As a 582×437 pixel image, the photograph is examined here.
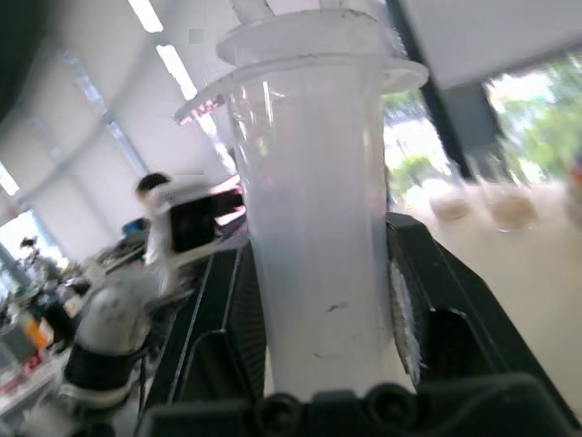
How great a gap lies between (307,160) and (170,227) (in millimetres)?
188

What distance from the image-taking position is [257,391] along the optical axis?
0.070 meters

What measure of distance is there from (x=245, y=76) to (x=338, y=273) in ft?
0.153

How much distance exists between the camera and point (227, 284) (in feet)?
0.240

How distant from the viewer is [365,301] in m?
0.083

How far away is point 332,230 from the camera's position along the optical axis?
0.078 m

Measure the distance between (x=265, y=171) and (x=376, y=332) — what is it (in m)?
0.046

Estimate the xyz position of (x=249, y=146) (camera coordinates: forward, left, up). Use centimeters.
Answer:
(7.9, 0.8, 1.6)

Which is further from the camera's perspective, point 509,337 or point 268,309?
point 268,309

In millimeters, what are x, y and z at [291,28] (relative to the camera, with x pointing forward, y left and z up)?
(73, -1, 39)

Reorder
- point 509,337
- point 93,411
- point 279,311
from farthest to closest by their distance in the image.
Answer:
point 93,411 > point 279,311 > point 509,337

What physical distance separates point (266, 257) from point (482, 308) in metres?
0.044

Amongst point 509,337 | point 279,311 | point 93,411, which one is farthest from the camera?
point 93,411

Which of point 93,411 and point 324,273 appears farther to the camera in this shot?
point 93,411

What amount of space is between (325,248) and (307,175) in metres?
0.016

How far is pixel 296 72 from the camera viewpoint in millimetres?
73

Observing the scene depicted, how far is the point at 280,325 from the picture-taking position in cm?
8.6

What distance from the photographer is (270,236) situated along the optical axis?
81mm

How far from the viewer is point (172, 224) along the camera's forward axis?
0.243 meters

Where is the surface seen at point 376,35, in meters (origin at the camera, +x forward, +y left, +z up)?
(0.077, -0.019, 0.039)

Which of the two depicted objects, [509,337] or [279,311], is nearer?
[509,337]

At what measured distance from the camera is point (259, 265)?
0.279 feet
